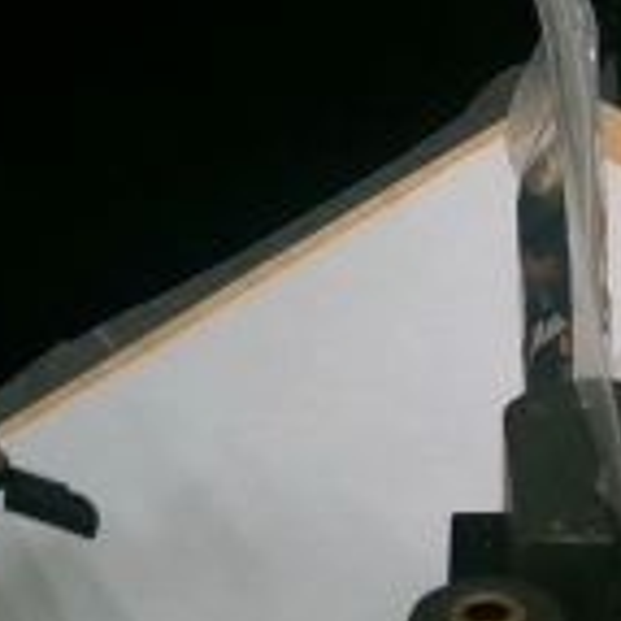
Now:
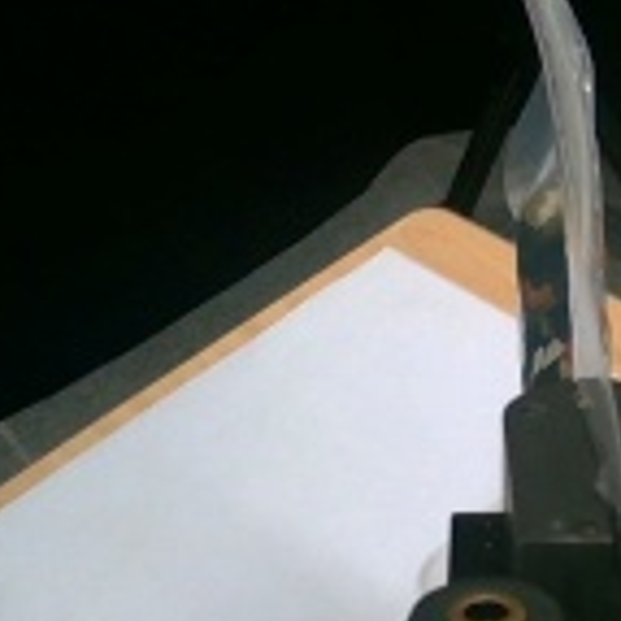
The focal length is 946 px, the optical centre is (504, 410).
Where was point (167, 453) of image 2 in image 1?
[318, 300]
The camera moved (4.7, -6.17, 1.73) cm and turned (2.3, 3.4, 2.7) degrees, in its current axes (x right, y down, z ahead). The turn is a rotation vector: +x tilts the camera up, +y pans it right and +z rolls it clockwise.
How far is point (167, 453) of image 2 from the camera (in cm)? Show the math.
Same point in image 1: (318, 300)
Lens distortion: small
With the camera's turn undone = (318, 300) rotated by (-2.3, -3.4, -2.7) degrees = (256, 347)
Shift in y = 347 - 453 = -106 px
Pixels from centre = 347 - 410 = -63 px
Depth = (focal length * move down - pixels from centre * move ahead) / shift = (946 * (-6.17) - (-63) * 1.73) / (-106) = (-5836.82 - (-108.99)) / (-106) = -5727.83 / (-106) = 54.0 cm
